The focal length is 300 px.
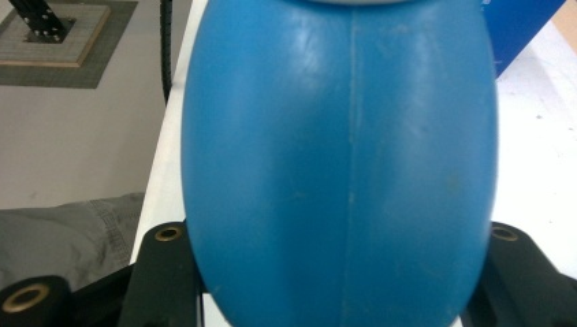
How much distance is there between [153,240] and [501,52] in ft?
1.25

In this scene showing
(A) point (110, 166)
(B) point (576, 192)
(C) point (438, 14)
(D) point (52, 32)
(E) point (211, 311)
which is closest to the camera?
(C) point (438, 14)

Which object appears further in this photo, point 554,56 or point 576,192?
point 554,56

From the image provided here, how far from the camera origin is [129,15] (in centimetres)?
148.4

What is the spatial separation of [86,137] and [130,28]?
64.4cm

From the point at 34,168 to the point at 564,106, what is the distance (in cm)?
142.3

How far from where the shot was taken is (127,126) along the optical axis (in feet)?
3.74

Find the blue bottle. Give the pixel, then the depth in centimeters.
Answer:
(341, 158), 5.0 centimeters

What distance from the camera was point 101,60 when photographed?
52.02 inches

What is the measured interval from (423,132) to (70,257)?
15.60 inches

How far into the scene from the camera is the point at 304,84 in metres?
0.05

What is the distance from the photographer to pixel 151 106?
1192mm

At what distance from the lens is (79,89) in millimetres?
1237

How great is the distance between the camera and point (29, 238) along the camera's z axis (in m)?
0.33

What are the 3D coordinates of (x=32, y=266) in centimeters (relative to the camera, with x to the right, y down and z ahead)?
(-27.1, 10.8, 31.1)

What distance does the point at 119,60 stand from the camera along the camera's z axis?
1322 mm

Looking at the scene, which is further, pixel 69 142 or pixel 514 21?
pixel 69 142

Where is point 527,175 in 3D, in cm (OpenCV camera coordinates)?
(23.1, 1.2, 28.6)
